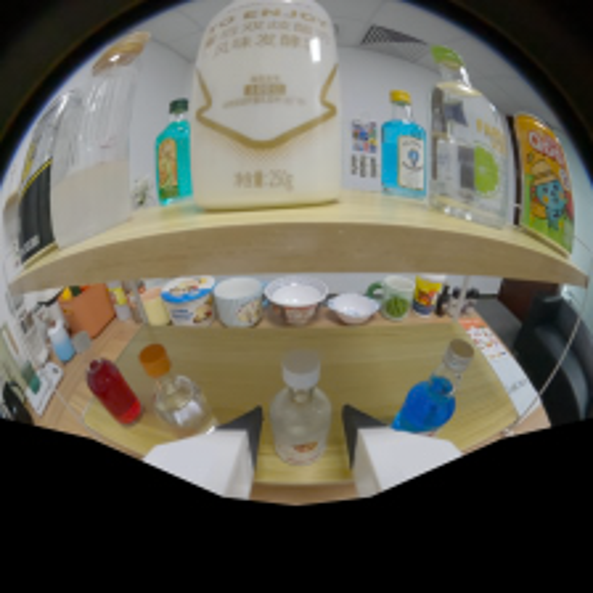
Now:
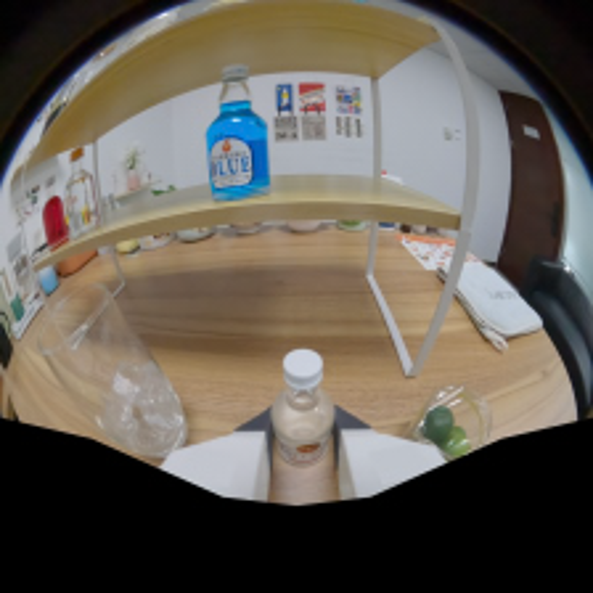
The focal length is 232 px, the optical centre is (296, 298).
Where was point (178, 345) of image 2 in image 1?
hidden
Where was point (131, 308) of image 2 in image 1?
hidden
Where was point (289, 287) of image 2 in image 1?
hidden
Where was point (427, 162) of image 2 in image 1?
hidden
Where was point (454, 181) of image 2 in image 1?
hidden
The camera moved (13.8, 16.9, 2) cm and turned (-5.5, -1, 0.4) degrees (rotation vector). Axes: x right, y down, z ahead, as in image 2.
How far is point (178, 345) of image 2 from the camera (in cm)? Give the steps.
Same point in image 1: hidden, so can't triangulate
Depth ≈ 24.8 cm
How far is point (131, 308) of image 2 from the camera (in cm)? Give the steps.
Same point in image 1: hidden, so can't triangulate
Depth ≈ 31.4 cm
